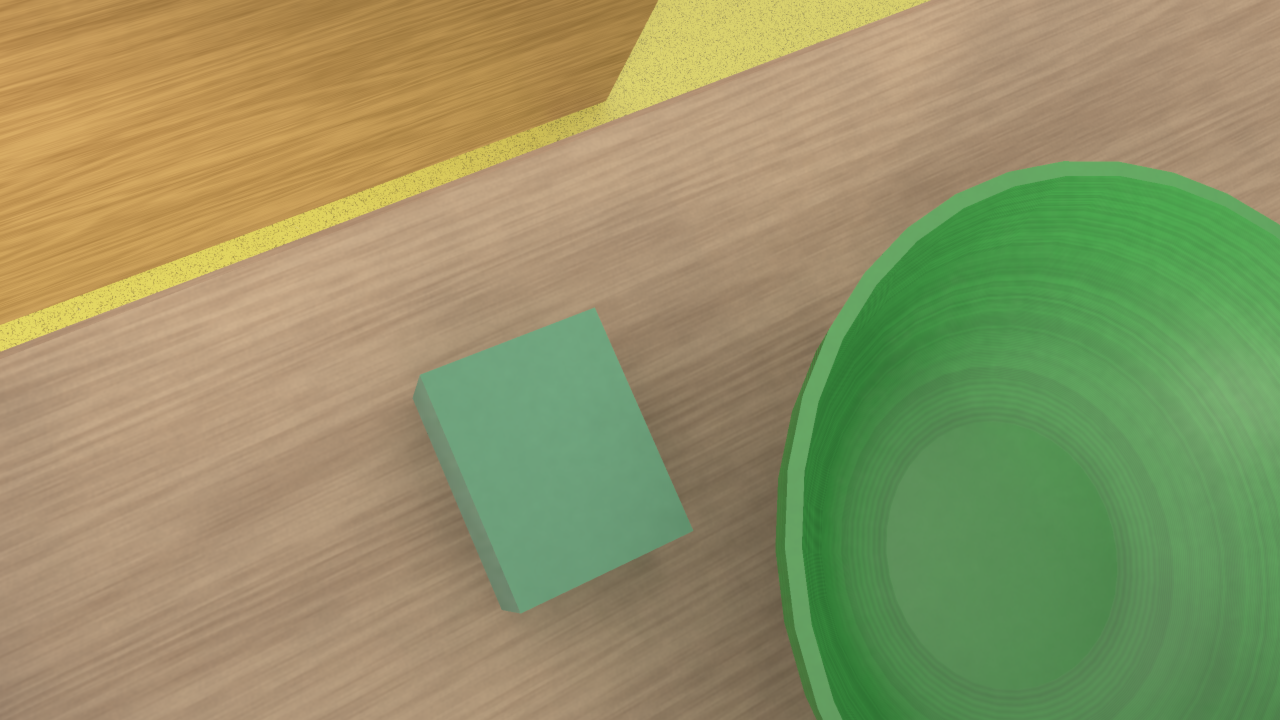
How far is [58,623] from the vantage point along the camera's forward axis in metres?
0.186

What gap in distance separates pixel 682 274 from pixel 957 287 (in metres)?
0.059

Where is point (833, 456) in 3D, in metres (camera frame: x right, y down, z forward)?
(0.041, 0.020, 0.216)

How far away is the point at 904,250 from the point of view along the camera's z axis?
0.186 meters

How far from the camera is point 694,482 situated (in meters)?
0.222

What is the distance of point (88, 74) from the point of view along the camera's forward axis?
0.679 metres

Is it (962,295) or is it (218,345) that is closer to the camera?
(218,345)

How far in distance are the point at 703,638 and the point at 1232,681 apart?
118 millimetres

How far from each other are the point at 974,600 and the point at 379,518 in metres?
0.130

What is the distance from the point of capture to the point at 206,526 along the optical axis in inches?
7.68

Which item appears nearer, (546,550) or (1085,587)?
(546,550)

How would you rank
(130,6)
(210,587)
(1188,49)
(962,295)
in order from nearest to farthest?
(210,587)
(962,295)
(1188,49)
(130,6)

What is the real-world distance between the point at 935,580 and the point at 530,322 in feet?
0.345

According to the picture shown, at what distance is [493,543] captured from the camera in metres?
0.184

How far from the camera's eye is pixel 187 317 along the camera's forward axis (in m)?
0.202

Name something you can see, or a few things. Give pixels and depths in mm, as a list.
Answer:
- block (549, 460): 189 mm

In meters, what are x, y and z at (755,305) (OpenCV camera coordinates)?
(0.026, -0.012, 0.234)

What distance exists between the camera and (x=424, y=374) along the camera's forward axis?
0.187 meters
